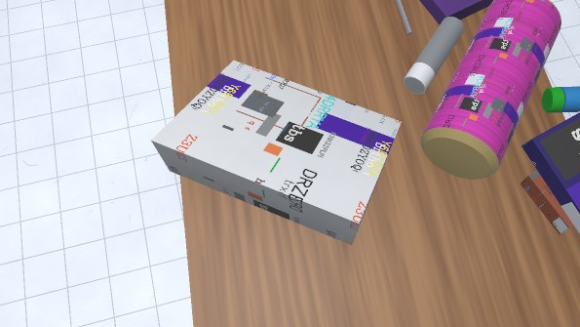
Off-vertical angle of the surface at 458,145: 1 deg
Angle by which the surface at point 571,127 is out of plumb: 81 deg
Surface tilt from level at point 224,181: 90 deg
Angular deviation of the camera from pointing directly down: 24 deg
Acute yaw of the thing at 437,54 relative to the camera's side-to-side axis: 57 deg
